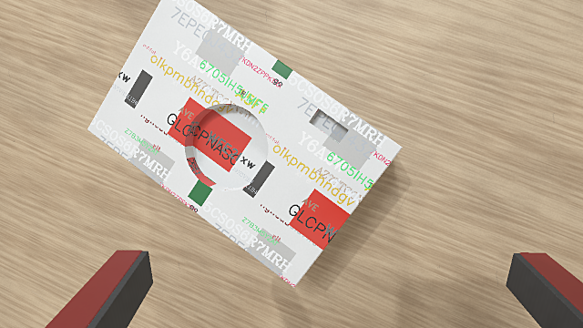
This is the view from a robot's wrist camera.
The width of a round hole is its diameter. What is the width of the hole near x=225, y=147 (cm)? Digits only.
3.9
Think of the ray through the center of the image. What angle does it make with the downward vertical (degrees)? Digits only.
11
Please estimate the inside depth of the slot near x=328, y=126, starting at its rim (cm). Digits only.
0.5
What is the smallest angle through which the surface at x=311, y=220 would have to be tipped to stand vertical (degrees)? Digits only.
90
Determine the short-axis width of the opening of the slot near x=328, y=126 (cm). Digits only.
0.7
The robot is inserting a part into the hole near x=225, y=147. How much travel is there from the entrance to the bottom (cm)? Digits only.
0.8
